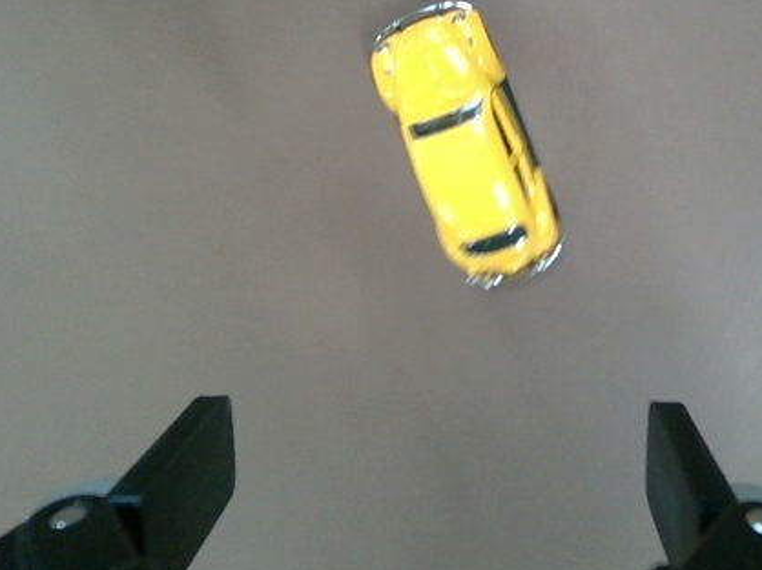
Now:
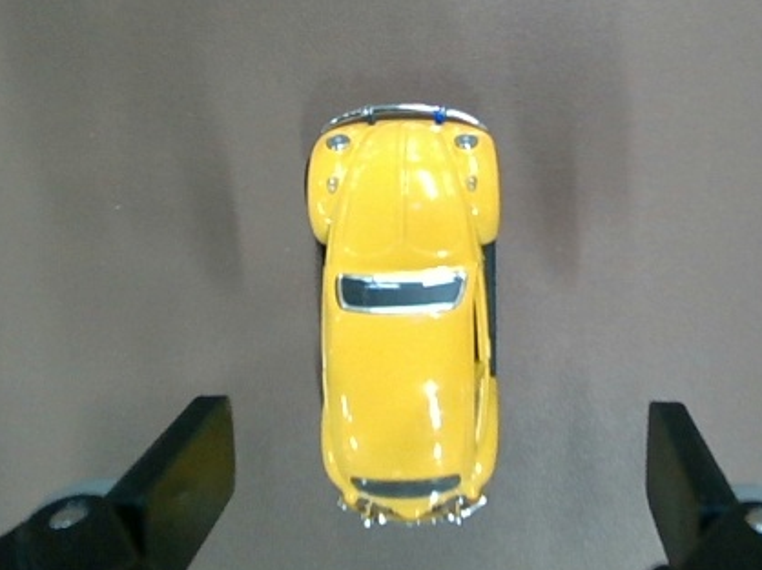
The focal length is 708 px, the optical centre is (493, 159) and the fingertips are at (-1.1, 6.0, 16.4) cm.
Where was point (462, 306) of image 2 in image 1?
[484, 115]
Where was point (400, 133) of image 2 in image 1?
[419, 30]
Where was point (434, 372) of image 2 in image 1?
[482, 160]
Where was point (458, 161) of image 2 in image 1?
[458, 32]
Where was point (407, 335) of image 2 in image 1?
[457, 142]
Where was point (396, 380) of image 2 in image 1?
[461, 172]
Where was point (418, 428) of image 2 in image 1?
[485, 198]
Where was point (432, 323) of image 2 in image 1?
[470, 131]
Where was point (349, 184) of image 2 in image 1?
[397, 71]
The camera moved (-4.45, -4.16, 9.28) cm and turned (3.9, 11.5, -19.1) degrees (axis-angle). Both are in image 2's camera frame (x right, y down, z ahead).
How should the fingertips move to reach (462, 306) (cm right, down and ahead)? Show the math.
Match in image 1: (484, 115)
Lens distortion: small
Without the rotation = (484, 115) rotated by (-3.9, -11.5, 19.1) degrees = (350, 138)
Disparity in y = 138 - 306 = -168 px
Pixels from centre = 138 - 159 = -21 px
Depth = (focal length · move down - pixels from centre · move ahead) / disparity = (708 · (-4.16) - (-21) · 9.28) / (-168) = (-2945.28 - (-194.88)) / (-168) = -2750.4 / (-168) = 16.4 cm
Right of the camera = (x - centre x) · depth / focal length = (462 - 493) · 16.4 / 708 = -0.7 cm
Down from the camera = (y - centre y) · depth / focal length = (306 - 159) · 16.4 / 708 = 3.4 cm
Offset = (right, down, depth) - fingertips = (-0.7, 3.4, 16.4) - (-1.1, 6.0, 16.4) = (0.4, -2.6, 0.0) cm
If I closed now, would that point be between the fingertips? no
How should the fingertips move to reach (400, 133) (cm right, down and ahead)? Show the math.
Match in image 1: (419, 30)
Lens distortion: small
Without the rotation = (419, 30) rotated by (-3.9, -11.5, 19.1) degrees = (315, 33)
Disparity in y = 33 - 133 = -100 px
Pixels from centre = 33 - 159 = -126 px
Depth = (focal length · move down - pixels from centre · move ahead) / disparity = (708 · (-4.16) - (-126) · 9.28) / (-100) = (-2945.28 - (-1169.28)) / (-100) = -1776 / (-100) = 17.8 cm
Right of the camera = (x - centre x) · depth / focal length = (400 - 493) · 17.8 / 708 = -2.3 cm
Down from the camera = (y - centre y) · depth / focal length = (133 - 159) · 17.8 / 708 = -0.7 cm
Offset = (right, down, depth) - fingertips = (-2.3, -0.7, 17.8) - (-1.1, 6.0, 16.4) = (-1.2, -6.7, 1.4) cm
If I closed now, would that point be between the fingertips? no
